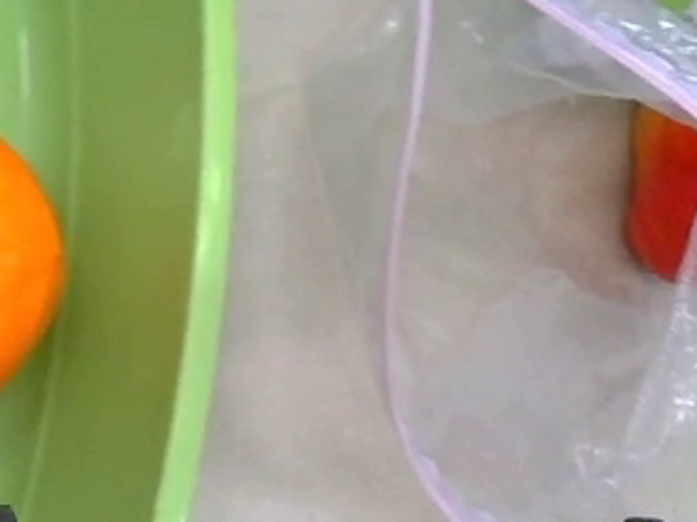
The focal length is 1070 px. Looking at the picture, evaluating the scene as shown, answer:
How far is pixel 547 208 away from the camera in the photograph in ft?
1.286

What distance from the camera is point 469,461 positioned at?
364mm

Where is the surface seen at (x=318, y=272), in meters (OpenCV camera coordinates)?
(-0.009, 0.004, 0.344)

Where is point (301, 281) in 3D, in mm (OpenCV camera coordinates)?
(-15, 7, 340)

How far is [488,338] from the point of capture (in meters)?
0.374

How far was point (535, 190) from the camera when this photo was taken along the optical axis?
0.389 metres

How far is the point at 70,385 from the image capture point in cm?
27.7

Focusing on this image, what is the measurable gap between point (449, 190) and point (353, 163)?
0.125 feet

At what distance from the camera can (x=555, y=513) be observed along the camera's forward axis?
15.07 inches

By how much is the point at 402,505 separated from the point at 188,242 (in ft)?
0.488

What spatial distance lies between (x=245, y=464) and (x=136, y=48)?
5.10 inches

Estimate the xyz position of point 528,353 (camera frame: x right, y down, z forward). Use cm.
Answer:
(6.5, 3.4, 38.2)

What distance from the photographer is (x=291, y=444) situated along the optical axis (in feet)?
1.092

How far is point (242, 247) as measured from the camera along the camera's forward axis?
0.332 m

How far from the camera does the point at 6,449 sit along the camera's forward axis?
283 millimetres
